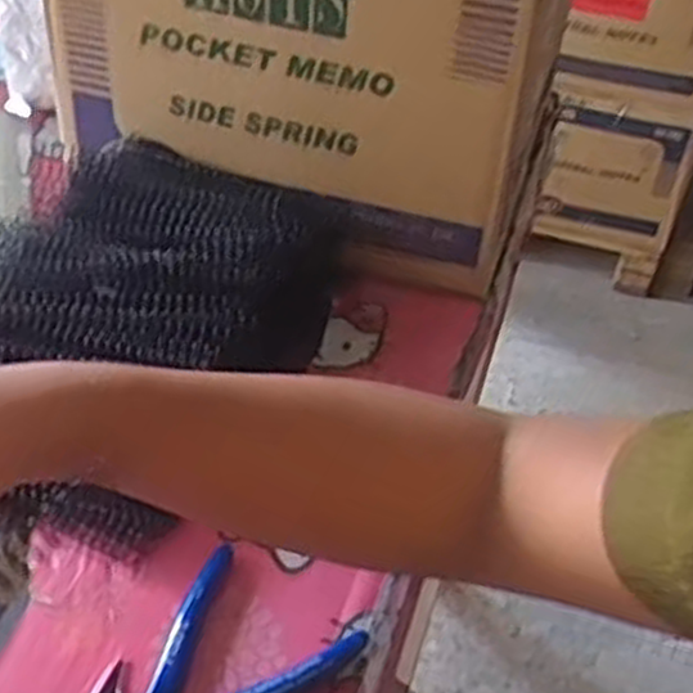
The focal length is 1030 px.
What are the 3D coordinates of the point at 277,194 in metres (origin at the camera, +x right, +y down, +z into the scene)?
(-0.043, -0.094, 0.638)

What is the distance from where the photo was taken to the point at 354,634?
472 millimetres

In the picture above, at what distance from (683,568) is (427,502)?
0.114 m

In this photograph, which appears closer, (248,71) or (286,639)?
(286,639)

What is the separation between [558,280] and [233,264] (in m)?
1.683

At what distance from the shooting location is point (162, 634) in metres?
0.474

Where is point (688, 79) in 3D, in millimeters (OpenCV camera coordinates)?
(618, -482, 1890)

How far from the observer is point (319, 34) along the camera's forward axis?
0.600m

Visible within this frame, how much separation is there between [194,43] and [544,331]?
4.854 feet

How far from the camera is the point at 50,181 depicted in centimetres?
64.4

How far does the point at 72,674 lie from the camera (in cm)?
45.8

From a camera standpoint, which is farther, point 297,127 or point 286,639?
point 297,127

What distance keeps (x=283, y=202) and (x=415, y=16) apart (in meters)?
0.145

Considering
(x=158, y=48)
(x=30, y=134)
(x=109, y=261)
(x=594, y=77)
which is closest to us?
(x=109, y=261)

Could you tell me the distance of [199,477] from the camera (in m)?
0.364

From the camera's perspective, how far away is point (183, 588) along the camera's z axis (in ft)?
1.610

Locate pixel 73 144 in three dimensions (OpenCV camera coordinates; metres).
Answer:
(-0.181, -0.134, 0.684)

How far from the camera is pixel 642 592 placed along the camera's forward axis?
330mm

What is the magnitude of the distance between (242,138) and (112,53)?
3.79 inches

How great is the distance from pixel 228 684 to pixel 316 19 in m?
0.369

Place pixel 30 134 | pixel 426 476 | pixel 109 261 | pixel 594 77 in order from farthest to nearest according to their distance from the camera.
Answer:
pixel 594 77, pixel 30 134, pixel 109 261, pixel 426 476

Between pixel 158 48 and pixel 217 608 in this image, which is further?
pixel 158 48

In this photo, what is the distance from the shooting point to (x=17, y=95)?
0.825m
